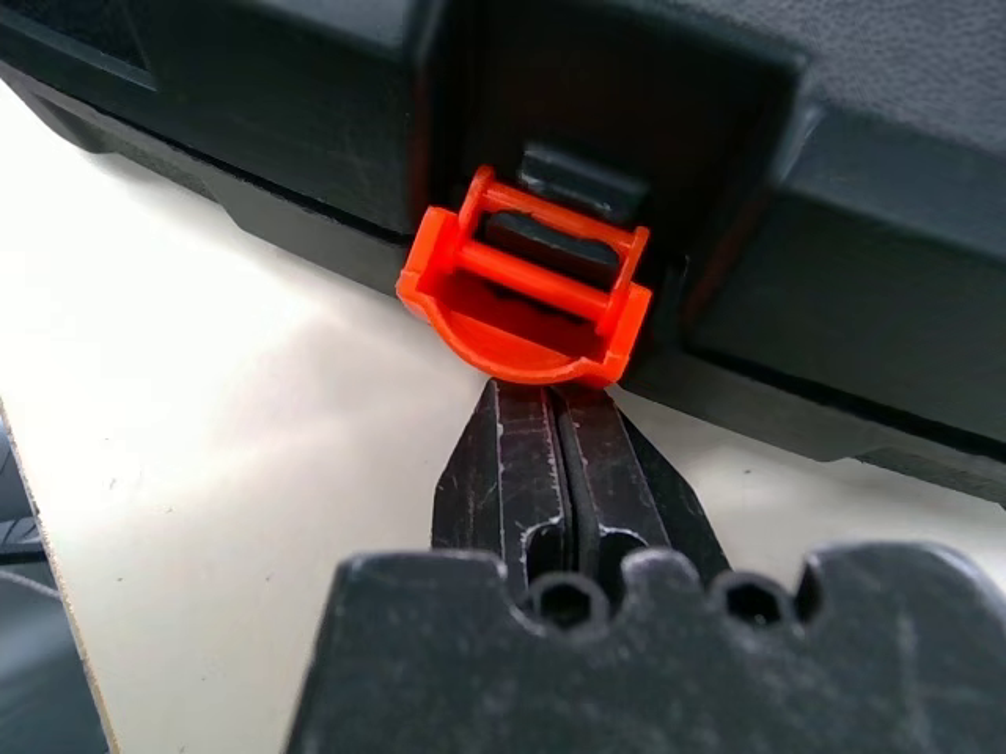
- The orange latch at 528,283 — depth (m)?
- 0.07 m
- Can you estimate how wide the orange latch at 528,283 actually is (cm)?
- 3 cm
